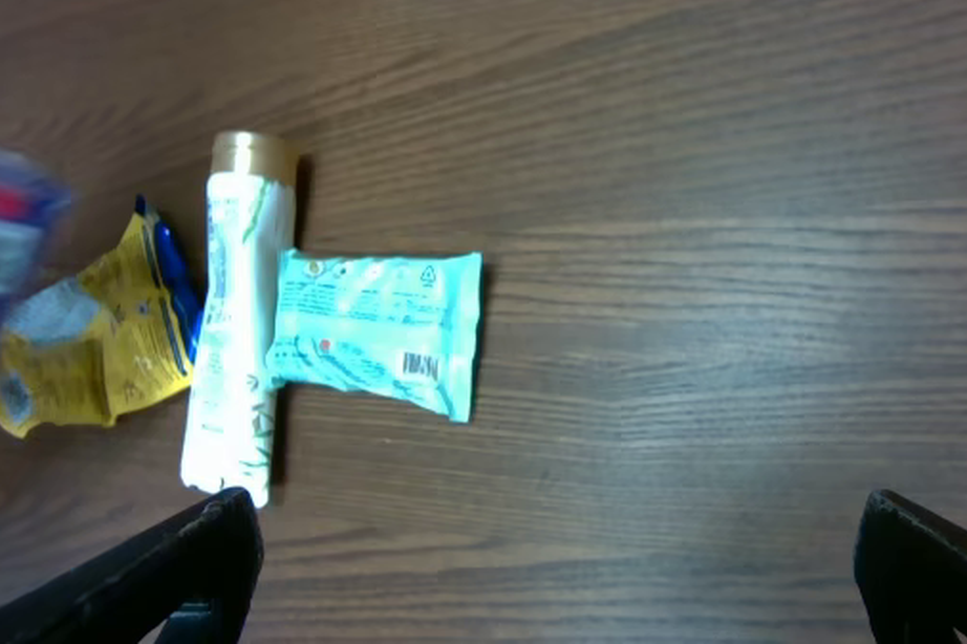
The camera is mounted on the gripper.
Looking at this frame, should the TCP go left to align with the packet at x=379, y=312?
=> yes
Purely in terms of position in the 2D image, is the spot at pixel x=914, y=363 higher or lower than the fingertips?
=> The spot at pixel x=914, y=363 is higher in the 2D image.
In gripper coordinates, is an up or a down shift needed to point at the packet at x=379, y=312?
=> Shift down.
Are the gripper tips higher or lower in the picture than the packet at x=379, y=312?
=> The gripper tips are lower in the picture.
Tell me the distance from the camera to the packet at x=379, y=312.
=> It's roughly 33.3 cm from the lens.
